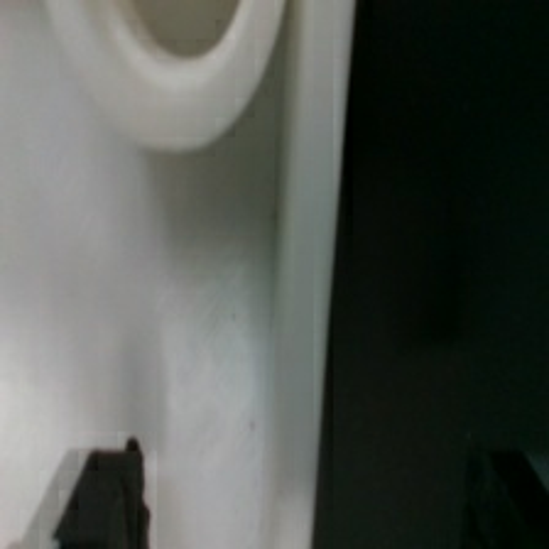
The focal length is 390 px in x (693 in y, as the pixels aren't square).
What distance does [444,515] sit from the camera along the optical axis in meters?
0.132

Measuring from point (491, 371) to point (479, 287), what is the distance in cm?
1.7

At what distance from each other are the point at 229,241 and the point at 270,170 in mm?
17

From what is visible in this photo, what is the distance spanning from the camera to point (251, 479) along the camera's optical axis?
0.125 m

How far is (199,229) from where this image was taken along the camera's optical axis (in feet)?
0.359

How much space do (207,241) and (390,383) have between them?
2.43 inches

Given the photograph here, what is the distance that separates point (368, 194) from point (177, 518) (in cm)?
8.4

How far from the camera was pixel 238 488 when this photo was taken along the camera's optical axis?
0.126 meters

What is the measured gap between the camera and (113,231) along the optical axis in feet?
0.355

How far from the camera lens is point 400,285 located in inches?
4.54

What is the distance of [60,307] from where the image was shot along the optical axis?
0.366ft

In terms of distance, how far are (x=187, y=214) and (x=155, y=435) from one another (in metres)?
0.041

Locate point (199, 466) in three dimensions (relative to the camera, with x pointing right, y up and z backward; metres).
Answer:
(-0.025, -0.035, -0.123)

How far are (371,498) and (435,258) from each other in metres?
0.049

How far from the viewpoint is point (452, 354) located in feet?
0.396

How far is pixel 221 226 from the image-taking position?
0.110 meters

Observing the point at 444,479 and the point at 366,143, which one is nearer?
the point at 366,143

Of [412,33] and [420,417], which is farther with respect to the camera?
[420,417]

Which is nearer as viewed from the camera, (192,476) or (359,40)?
(359,40)

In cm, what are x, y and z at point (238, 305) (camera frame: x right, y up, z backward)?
(-1.2, -0.6, -11.4)

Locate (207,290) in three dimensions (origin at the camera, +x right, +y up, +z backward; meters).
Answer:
(-0.021, -0.003, -0.113)
